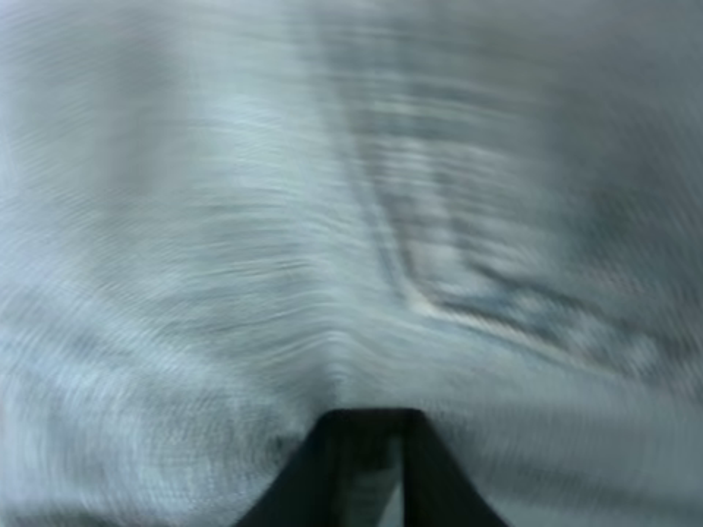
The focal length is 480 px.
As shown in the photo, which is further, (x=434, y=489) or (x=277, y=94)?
(x=277, y=94)

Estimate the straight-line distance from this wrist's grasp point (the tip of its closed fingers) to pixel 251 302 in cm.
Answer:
3.5

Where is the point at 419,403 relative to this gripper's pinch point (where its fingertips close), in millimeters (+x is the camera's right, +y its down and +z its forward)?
(10, -6, 1)

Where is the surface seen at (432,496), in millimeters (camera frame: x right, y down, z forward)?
(11, 30, 60)

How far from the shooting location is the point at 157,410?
0.103 metres

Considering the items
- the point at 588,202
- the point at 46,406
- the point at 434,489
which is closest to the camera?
the point at 434,489

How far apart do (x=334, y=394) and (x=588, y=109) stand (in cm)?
7.1

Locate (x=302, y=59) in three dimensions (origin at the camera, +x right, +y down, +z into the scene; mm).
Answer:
(-8, -36, 83)

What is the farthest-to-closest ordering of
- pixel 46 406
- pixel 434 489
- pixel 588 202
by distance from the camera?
pixel 46 406
pixel 588 202
pixel 434 489

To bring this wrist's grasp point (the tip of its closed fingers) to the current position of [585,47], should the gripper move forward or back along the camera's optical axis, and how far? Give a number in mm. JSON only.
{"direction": "back", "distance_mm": 18}

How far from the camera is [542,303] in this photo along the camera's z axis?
0.289 feet

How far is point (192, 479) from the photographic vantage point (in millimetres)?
106

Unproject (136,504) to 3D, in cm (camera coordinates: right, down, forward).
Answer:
(-4.8, 5.5, 10.9)

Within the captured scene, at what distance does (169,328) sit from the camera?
99 mm

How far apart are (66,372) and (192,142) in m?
0.057

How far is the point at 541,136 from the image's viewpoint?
82 millimetres

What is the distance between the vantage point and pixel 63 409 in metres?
0.106

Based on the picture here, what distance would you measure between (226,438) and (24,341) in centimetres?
4.7

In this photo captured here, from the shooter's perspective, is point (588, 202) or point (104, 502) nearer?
point (588, 202)

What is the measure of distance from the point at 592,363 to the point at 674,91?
5.1 centimetres

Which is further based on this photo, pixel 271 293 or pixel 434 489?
pixel 271 293

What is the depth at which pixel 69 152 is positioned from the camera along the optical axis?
91 millimetres

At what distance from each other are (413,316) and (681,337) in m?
0.052

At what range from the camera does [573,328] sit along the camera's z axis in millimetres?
89

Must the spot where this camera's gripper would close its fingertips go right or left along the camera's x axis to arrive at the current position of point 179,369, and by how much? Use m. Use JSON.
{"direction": "left", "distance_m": 0.040}

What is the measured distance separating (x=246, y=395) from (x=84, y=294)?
0.127ft

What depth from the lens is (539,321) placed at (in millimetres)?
89
